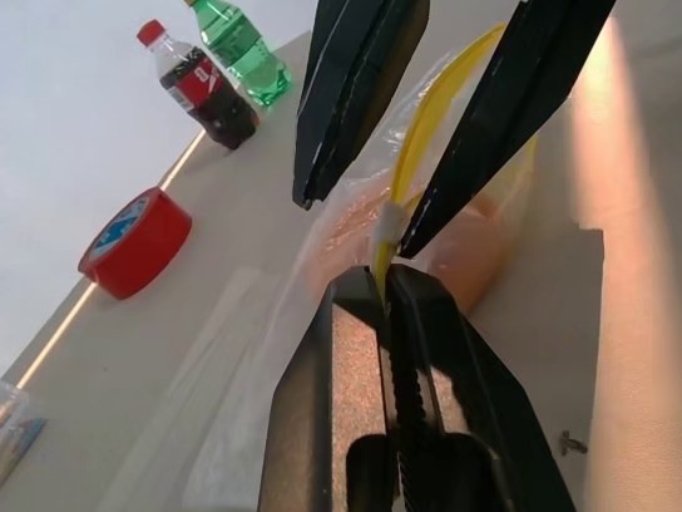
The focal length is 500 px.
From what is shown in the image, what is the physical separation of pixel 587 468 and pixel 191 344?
241 millimetres

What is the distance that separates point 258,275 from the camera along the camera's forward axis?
1.041ft

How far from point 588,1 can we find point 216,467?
0.215m

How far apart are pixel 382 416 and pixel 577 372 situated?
10.7cm

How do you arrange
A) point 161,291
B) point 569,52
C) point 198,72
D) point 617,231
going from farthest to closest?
1. point 198,72
2. point 161,291
3. point 617,231
4. point 569,52

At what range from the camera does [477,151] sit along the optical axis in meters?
0.096

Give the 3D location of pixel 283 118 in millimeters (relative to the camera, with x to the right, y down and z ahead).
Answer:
(-61, -146, 521)

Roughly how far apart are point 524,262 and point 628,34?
0.146 metres

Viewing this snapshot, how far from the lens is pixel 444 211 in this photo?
0.101 metres

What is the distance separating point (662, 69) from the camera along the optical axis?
0.211m

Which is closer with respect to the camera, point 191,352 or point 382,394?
point 382,394

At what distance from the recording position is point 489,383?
0.216 ft

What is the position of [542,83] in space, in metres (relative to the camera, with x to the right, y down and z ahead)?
(0.039, -0.034, 0.095)

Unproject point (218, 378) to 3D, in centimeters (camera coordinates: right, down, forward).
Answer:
(-6.6, 6.6, 26.5)

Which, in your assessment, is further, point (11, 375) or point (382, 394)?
point (11, 375)

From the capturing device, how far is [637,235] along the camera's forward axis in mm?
165

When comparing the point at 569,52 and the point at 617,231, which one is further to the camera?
the point at 617,231

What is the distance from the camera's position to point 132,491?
0.803 ft

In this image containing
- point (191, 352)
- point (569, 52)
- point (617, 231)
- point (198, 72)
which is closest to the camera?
point (569, 52)

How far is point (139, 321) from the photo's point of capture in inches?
15.49

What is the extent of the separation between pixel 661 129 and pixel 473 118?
0.136 m

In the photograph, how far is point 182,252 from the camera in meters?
0.441

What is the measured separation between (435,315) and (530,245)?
13.0cm
